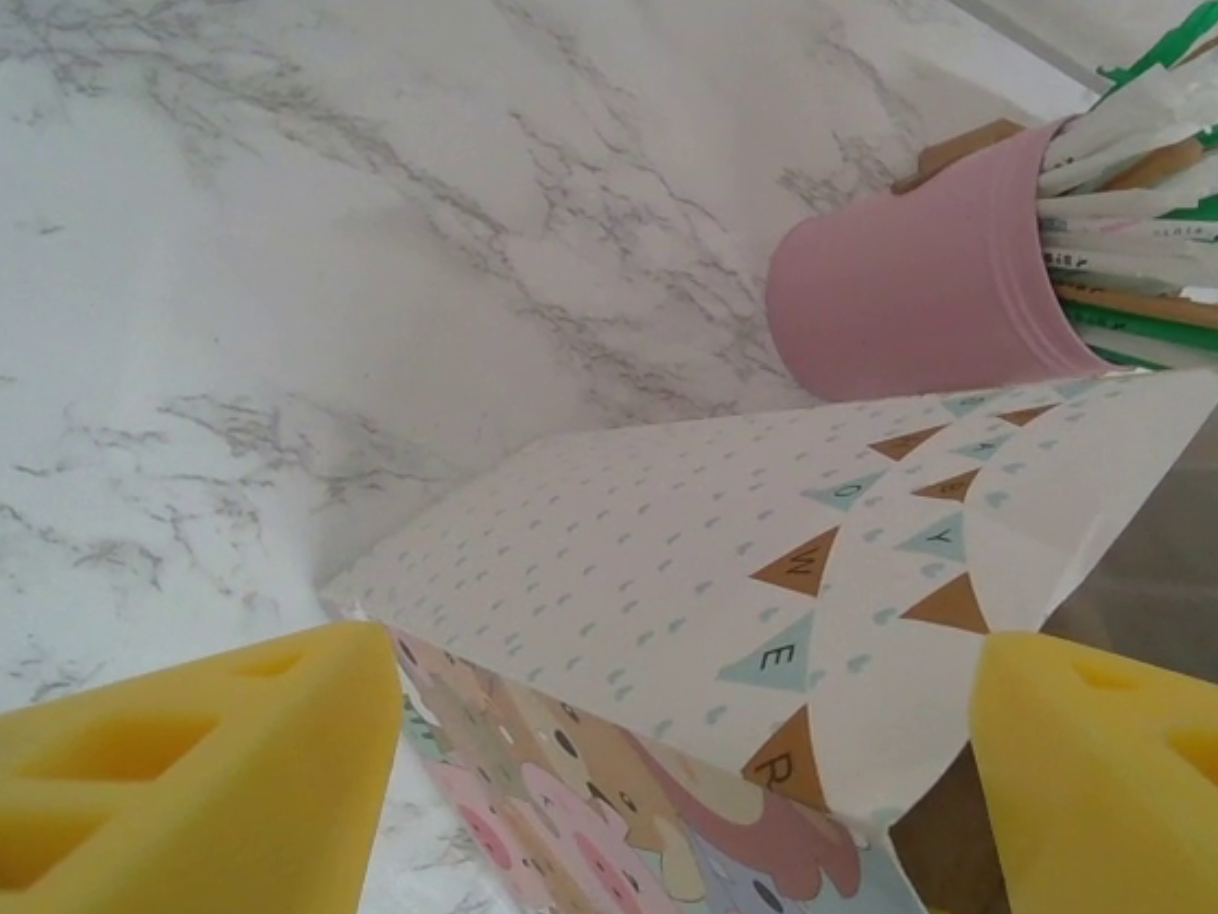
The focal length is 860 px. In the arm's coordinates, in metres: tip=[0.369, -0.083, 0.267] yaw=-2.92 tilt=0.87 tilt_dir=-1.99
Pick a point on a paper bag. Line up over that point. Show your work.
Paper bag: pixel (689, 639)
Spot straight below the gripper: (276, 573)
Error right in the picture ≈ 0.033 m
Error up in the picture ≈ -0.003 m
Picture right, in the arm's axes = (cos(yaw), sin(yaw)) = (cos(-2.92), sin(-2.92)) = (-0.976, -0.220)
Picture up, in the arm's axes = (-sin(yaw), cos(yaw)) = (0.220, -0.976)
Move = error right × picture right + error up × picture up = 0.033 × (-0.976, -0.220) + (-0.003) × (0.220, -0.976) = (-0.033, -0.004) m
Target = tip + move = (0.369, -0.083) + (-0.033, -0.004) = (0.336, -0.087) m
Length of the move = √((-0.033)² + (-0.004)²) = 0.033 m
Lined up already (within 0.02 m)? 0.033 ≥ 0.02, so no
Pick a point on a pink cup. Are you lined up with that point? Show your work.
Pink cup: pixel (912, 294)
Spot straight below the gripper: (276, 573)
Error right in the picture ≈ 0.230 m
Error up in the picture ≈ 0.121 m
Picture right, in the arm's axes = (cos(yaw), sin(yaw)) = (cos(-2.92), sin(-2.92)) = (-0.976, -0.220)
Picture up, in the arm's axes = (-sin(yaw), cos(yaw)) = (0.220, -0.976)
Move = error right × picture right + error up × picture up = 0.230 × (-0.976, -0.220) + 0.121 × (0.220, -0.976) = (-0.198, -0.169) m
Target = tip + move = (0.369, -0.083) + (-0.198, -0.169) = (0.171, -0.252) m
Length of the move = √((-0.198)² + (-0.169)²) = 0.260 m
Lined up (within 0.02 m)? 0.260 ≥ 0.02, so no
